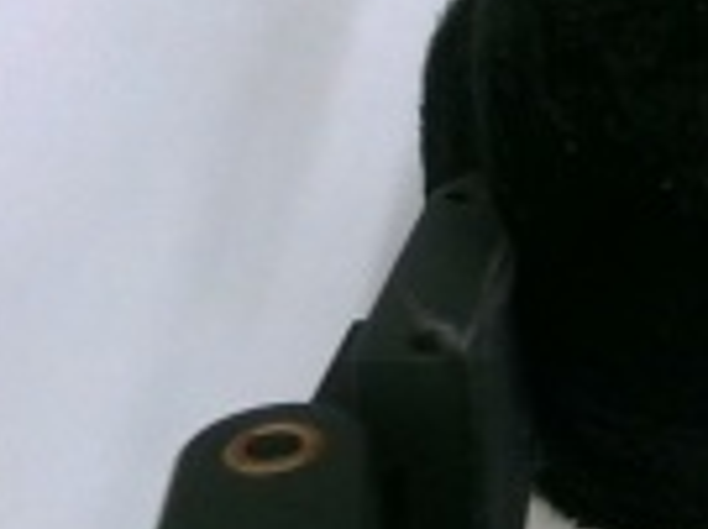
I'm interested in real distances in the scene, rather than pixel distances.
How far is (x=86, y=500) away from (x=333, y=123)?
80 millimetres

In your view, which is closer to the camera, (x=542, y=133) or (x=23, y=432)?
(x=542, y=133)

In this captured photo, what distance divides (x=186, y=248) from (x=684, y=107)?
0.166 meters

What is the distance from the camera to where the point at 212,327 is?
0.734 feet

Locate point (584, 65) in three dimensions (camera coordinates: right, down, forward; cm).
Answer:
(1.5, -1.3, 7.5)

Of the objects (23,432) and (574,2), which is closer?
(574,2)

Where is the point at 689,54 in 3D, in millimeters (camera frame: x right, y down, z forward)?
(22, -14, 73)

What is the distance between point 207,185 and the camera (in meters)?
0.233

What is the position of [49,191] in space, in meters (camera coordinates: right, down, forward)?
(-0.056, -0.015, 0.240)

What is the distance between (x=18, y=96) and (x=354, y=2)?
0.068 meters

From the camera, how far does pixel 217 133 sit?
23.6cm

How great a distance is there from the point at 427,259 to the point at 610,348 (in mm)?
15

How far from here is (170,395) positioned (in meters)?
0.222

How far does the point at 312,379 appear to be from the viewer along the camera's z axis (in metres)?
0.216

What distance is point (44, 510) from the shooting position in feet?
0.727

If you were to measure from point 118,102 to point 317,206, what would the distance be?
0.156ft

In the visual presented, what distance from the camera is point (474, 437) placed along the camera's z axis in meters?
0.075

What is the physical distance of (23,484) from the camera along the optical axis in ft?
0.734

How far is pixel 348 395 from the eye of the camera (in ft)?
0.252

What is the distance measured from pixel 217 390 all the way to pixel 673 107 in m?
0.157
